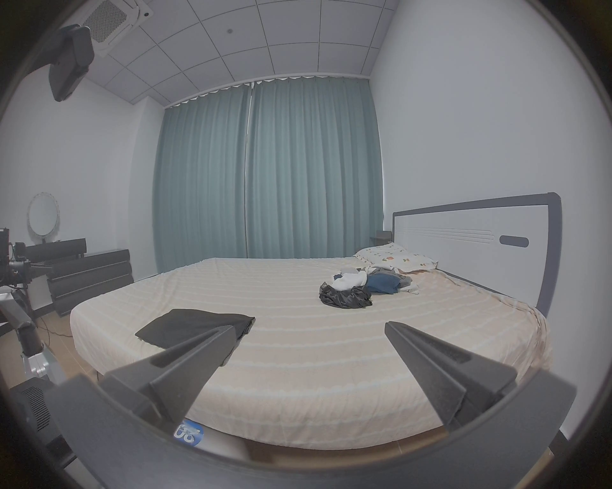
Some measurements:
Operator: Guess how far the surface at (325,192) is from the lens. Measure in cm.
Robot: 188
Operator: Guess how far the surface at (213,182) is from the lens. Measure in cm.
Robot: 189
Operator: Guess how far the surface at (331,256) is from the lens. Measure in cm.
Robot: 198
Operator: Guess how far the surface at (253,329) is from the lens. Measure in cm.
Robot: 48
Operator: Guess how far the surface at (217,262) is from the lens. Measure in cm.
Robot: 148
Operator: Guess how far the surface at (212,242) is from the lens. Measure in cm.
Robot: 199
